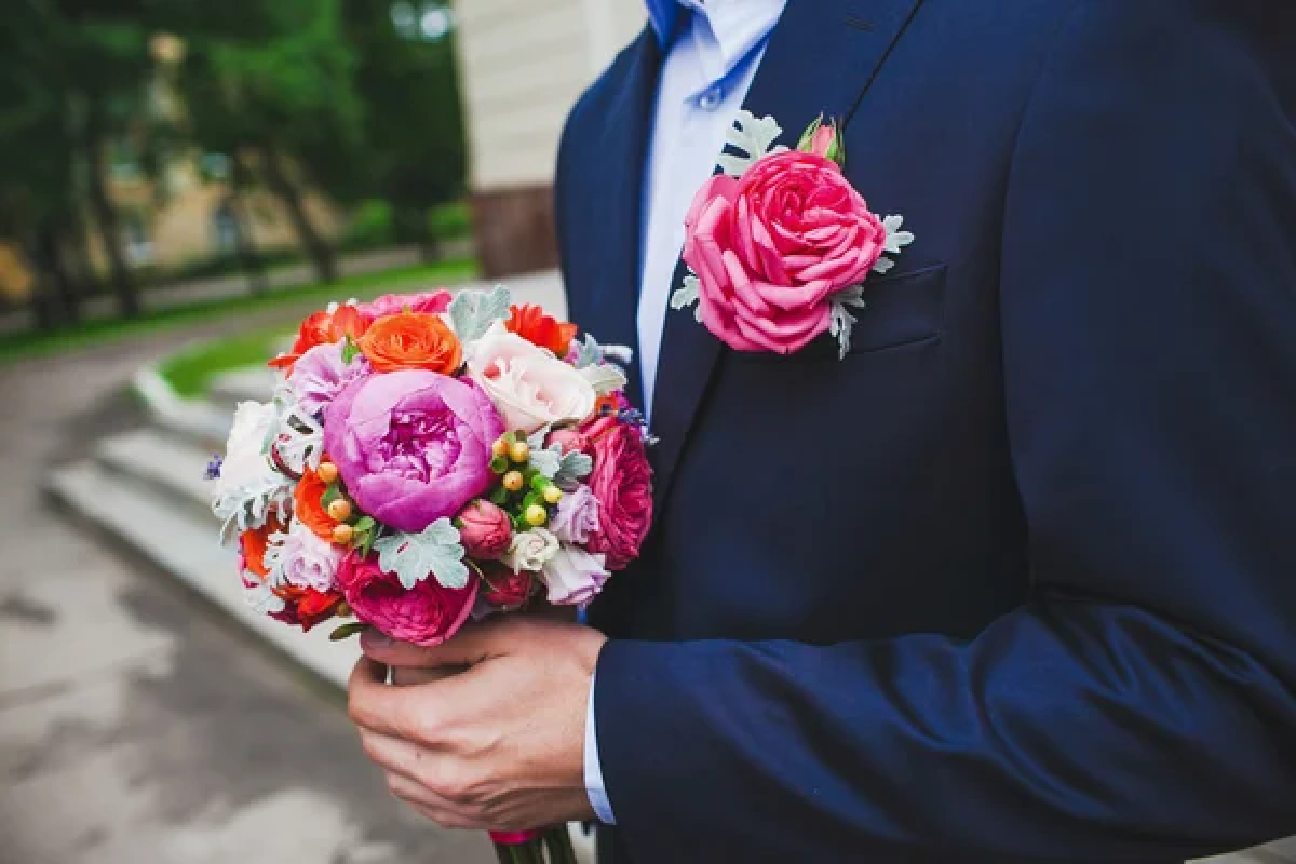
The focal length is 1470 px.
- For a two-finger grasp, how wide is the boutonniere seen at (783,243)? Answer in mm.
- 102 millimetres
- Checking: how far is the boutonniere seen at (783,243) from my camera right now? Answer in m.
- 0.640 metres
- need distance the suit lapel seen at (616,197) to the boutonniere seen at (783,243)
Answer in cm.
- 18.6 centimetres
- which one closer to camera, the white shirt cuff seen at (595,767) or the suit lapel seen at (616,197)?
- the white shirt cuff
